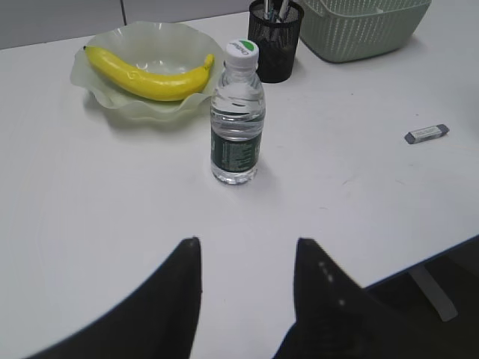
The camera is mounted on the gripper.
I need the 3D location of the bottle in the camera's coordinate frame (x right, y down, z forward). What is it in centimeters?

(-0.1, -5.7, 36.5)

